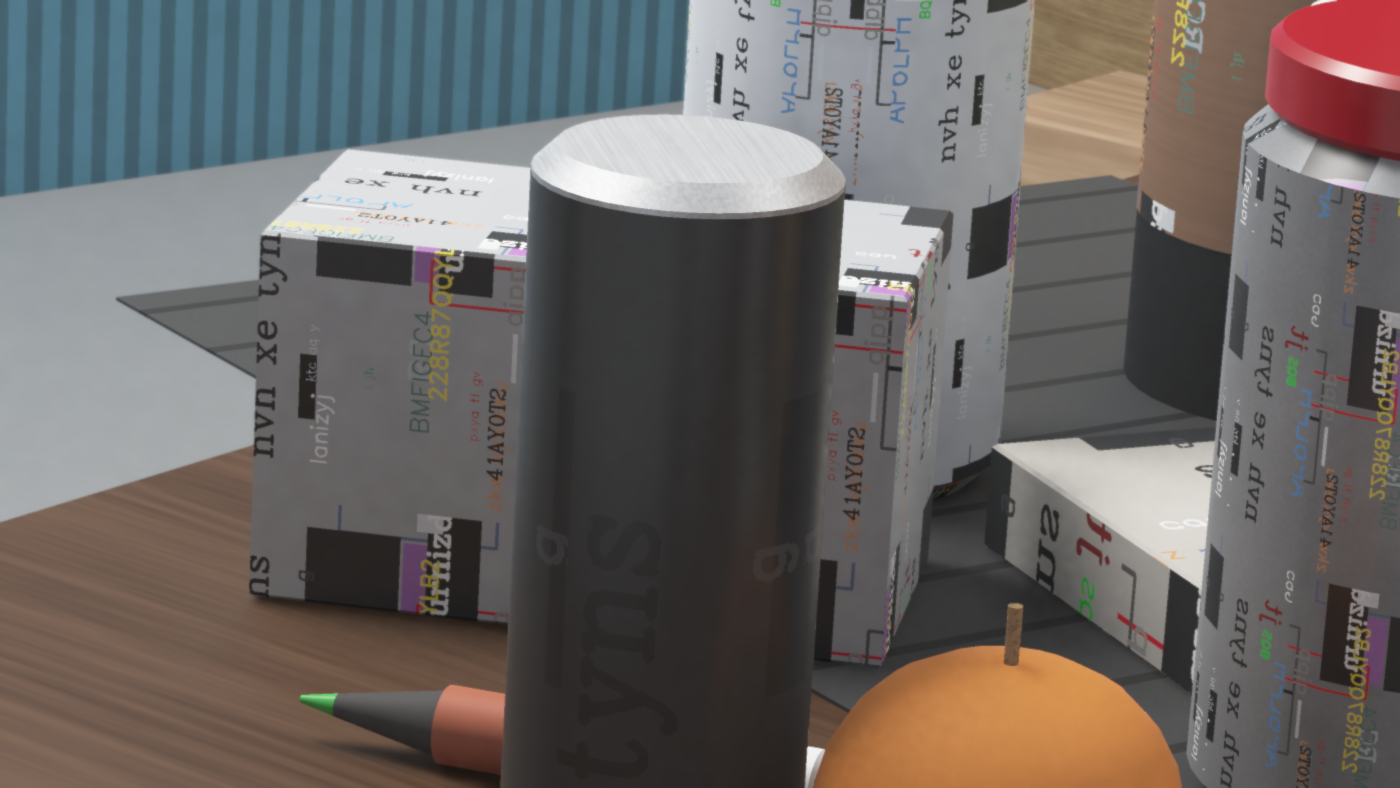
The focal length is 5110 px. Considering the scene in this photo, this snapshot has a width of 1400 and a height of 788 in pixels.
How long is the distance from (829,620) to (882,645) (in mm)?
12

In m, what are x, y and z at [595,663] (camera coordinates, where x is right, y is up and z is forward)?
(-0.018, -0.045, 0.861)

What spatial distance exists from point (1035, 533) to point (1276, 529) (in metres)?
0.151

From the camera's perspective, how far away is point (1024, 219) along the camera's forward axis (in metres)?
1.340

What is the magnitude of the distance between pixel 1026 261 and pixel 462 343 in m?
0.325

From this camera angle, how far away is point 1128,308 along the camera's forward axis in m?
1.209

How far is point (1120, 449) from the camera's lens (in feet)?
3.533

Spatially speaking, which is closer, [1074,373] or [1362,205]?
[1362,205]

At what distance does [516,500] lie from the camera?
34.34 inches

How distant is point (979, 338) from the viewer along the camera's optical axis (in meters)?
1.100

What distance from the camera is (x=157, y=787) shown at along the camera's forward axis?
92.9 cm

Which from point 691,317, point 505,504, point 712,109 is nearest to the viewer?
point 691,317

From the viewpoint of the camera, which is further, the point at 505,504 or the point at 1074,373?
the point at 1074,373

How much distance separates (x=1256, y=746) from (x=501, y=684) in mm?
154

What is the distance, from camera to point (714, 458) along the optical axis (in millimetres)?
848

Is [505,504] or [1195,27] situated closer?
[505,504]

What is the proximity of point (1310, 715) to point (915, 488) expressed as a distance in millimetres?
142

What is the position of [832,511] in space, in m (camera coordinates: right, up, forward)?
(0.026, -0.023, 1.000)

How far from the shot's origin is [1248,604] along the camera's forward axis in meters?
0.922

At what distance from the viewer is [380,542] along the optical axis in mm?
1019

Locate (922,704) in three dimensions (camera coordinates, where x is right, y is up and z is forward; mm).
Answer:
(37, -51, 839)

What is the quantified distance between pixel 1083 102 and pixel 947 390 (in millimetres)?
1254

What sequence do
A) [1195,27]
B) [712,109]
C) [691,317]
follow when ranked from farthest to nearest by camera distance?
[1195,27]
[712,109]
[691,317]
